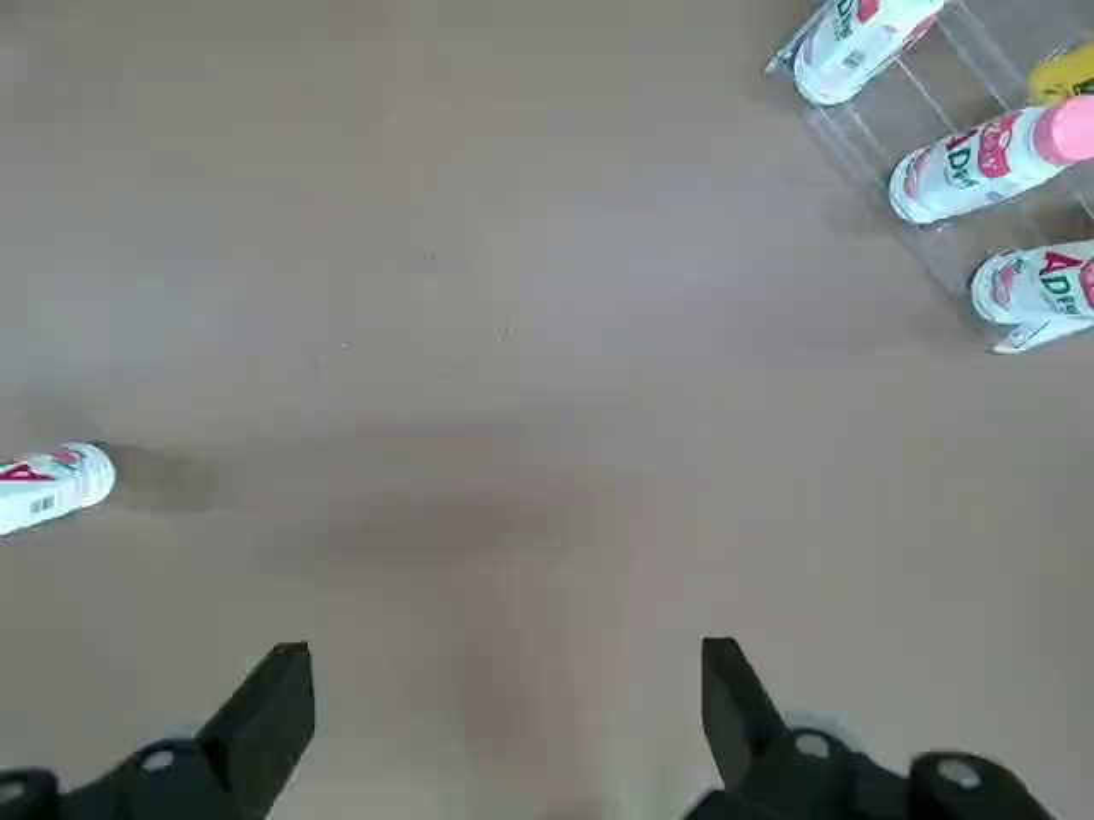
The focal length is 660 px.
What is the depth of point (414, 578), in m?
0.680
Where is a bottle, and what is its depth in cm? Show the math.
Position in the image: (53, 487)
Edges: (42, 453), (63, 515)
Span in pixels = √((63 - 42)² + (515 - 453)²) = 65 px
Real span ≈ 6.0 cm
Distance from the camera = focal length × real span / span in pixels = 660 × 6.0 / 65 = 60.9 cm
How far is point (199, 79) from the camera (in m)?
0.622
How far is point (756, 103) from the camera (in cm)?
60.0
